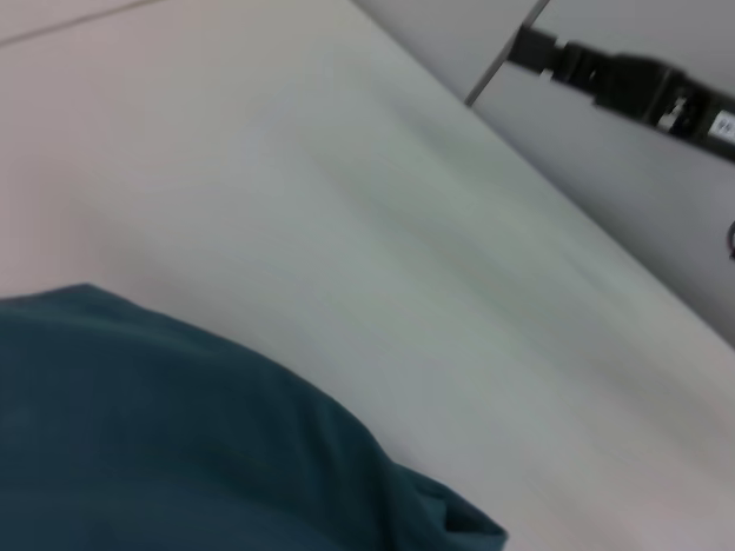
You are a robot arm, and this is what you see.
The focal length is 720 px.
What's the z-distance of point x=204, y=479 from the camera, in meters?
0.305m

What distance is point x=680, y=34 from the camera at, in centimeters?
46.3cm

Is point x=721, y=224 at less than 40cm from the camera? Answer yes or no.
no

